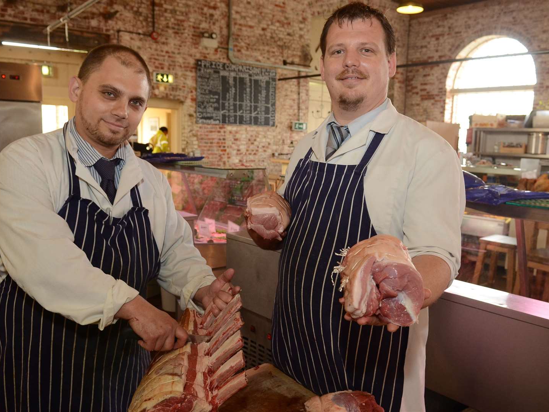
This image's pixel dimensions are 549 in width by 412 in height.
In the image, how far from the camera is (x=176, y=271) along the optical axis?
2023mm

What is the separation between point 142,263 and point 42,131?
17.5 ft

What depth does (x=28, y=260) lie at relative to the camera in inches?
59.0

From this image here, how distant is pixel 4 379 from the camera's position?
172 centimetres

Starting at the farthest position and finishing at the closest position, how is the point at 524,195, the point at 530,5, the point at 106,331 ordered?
1. the point at 530,5
2. the point at 524,195
3. the point at 106,331

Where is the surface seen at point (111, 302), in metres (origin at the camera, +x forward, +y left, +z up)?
(1.45, 0.50, -0.29)

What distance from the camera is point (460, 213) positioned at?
152cm

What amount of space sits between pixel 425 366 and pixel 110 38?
8735 mm

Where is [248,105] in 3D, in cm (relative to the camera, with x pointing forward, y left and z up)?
(1108, 61, 233)

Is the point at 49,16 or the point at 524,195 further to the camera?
the point at 49,16

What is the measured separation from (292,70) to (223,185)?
329 inches

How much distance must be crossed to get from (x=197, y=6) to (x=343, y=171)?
9.48 meters

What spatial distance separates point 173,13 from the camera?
31.9 feet

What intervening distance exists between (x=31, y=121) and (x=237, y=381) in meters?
5.75

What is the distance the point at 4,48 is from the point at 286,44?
612 cm

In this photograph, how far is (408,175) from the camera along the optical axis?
157cm

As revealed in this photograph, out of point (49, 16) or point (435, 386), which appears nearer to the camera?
point (435, 386)

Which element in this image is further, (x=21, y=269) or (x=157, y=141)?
(x=157, y=141)

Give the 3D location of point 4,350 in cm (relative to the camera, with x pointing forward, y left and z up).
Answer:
(171, 97, -52)

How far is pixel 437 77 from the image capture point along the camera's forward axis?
13.2 metres

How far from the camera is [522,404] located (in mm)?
1784

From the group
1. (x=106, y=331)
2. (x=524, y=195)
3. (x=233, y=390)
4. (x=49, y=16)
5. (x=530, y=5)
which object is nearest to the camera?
(x=233, y=390)

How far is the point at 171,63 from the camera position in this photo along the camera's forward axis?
979cm
